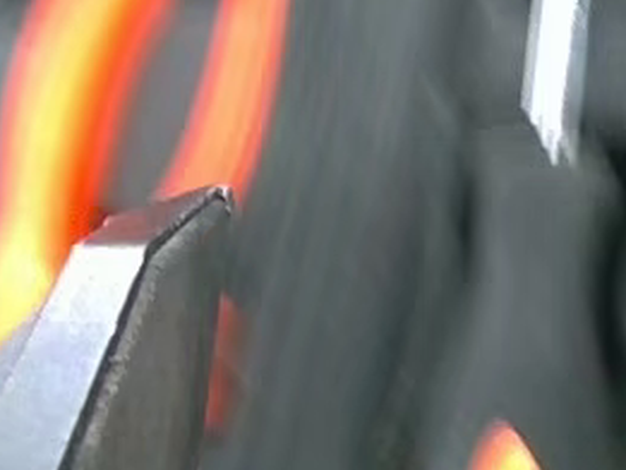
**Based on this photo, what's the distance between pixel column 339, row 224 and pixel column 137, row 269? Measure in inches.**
Approx. 2.6 in.

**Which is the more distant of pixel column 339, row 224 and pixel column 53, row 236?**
Pixel column 53, row 236.

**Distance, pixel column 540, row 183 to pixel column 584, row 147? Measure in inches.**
Approx. 0.3 in.

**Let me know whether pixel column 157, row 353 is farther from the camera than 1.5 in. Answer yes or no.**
Yes.

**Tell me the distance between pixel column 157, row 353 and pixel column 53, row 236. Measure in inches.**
Approx. 3.9 in.

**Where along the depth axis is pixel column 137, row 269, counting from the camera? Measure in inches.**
Approx. 3.0 in.

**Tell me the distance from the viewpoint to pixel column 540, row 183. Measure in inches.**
Approx. 5.3 in.

